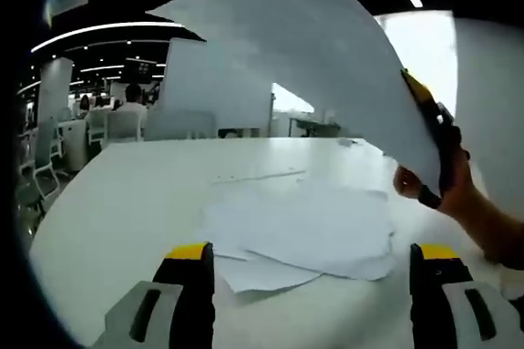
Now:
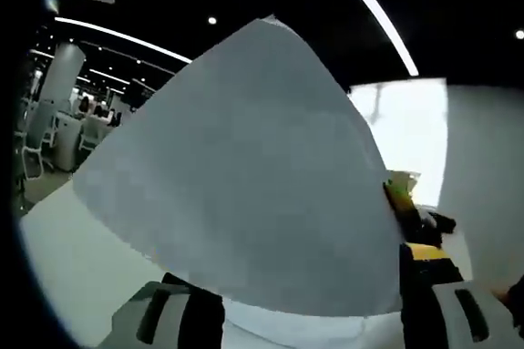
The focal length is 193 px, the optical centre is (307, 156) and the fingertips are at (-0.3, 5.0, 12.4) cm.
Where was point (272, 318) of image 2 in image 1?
[297, 244]
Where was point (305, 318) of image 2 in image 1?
[331, 240]
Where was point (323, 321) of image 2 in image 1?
[350, 242]
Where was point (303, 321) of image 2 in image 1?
[329, 243]
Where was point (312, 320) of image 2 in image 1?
[338, 242]
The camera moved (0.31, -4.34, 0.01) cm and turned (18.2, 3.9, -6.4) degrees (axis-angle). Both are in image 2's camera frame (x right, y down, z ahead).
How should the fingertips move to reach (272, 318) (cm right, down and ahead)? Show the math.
In image 1: (297, 244)
Lens distortion: too large to triangulate
Estimated depth: about 20.5 cm
Right of the camera: about -5.3 cm
Down from the camera: about 23.9 cm
From the fingertips = (right, down, depth) - fingertips = (-5.3, 23.9, 20.5) - (-0.3, 5.0, 12.4) = (-5.0, 18.9, 8.1) cm
Between the fingers? no
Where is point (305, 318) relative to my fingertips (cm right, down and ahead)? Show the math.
In image 1: (331, 240)
Lens distortion: too large to triangulate
Estimated depth: about 22.1 cm
Right of the camera: about -0.3 cm
Down from the camera: about 25.3 cm
From the fingertips = (right, down, depth) - fingertips = (-0.3, 25.3, 22.1) - (-0.3, 5.0, 12.4) = (0.0, 20.3, 9.7) cm
Between the fingers? no
